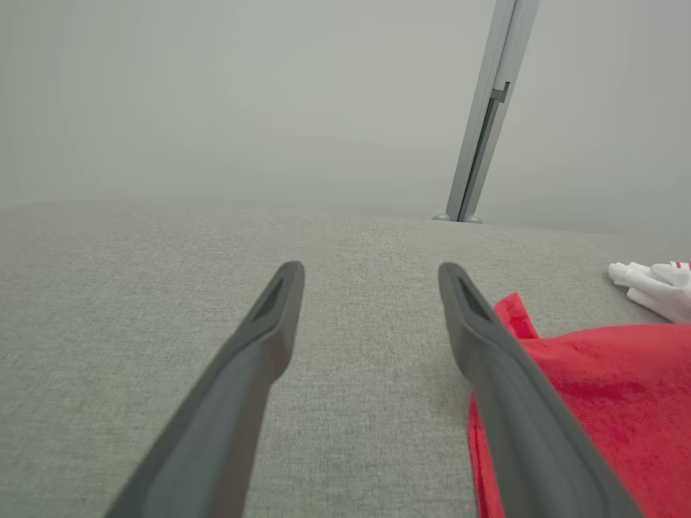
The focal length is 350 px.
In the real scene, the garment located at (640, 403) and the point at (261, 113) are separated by 0.63m, point to point.
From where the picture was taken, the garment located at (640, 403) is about 0.16m away.
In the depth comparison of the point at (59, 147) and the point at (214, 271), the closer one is the point at (214, 271).
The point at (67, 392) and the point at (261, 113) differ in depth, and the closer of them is the point at (67, 392).
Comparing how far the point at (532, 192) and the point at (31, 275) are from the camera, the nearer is the point at (31, 275).
